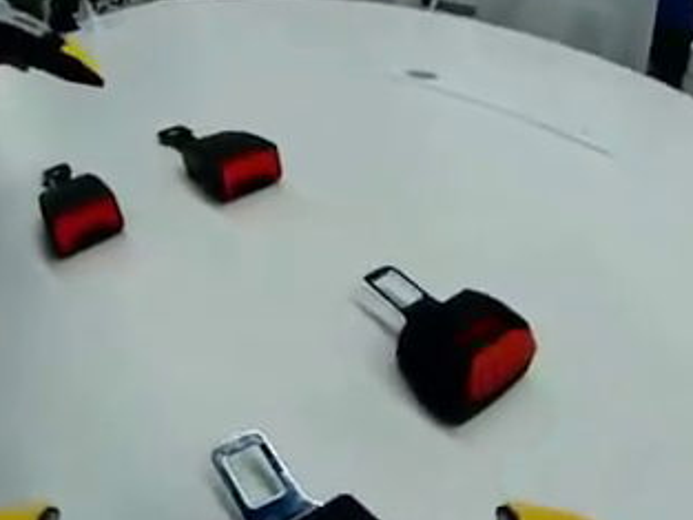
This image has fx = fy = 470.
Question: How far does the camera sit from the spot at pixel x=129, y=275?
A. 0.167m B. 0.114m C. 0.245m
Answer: C

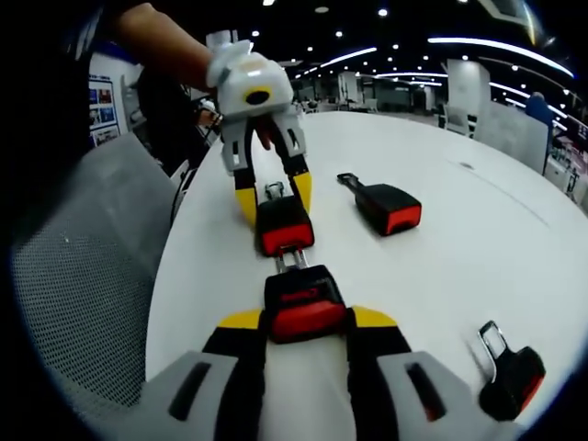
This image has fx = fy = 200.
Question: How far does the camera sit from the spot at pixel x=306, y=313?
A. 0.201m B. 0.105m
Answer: B

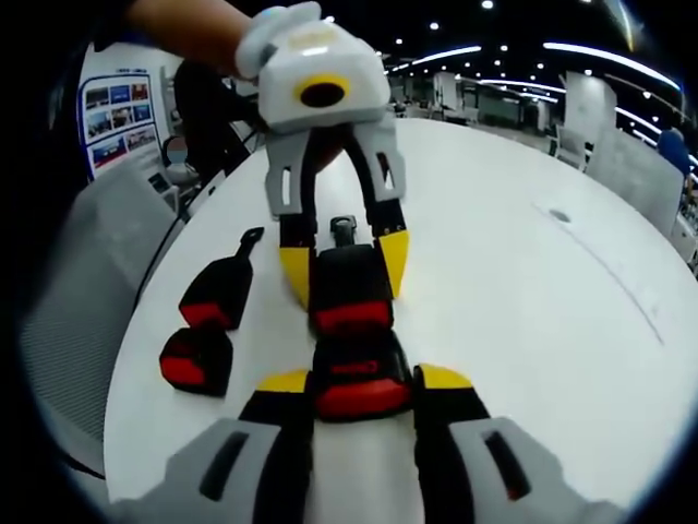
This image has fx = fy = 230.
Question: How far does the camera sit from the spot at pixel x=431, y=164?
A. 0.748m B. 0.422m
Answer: B

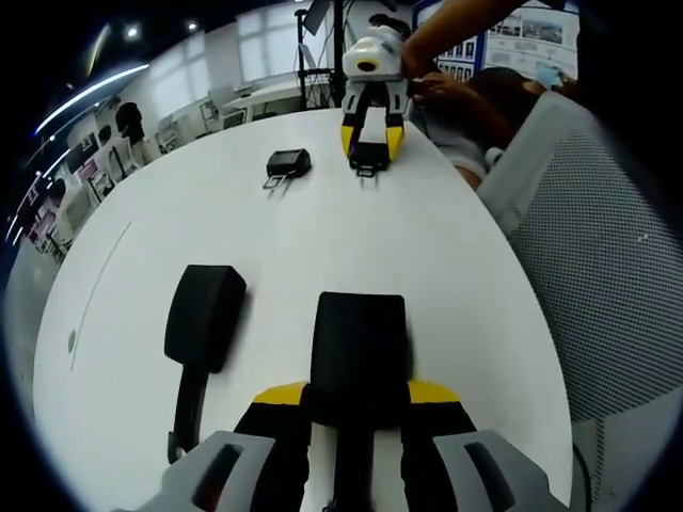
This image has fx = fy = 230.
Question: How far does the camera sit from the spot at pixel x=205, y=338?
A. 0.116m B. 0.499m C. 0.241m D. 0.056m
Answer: A

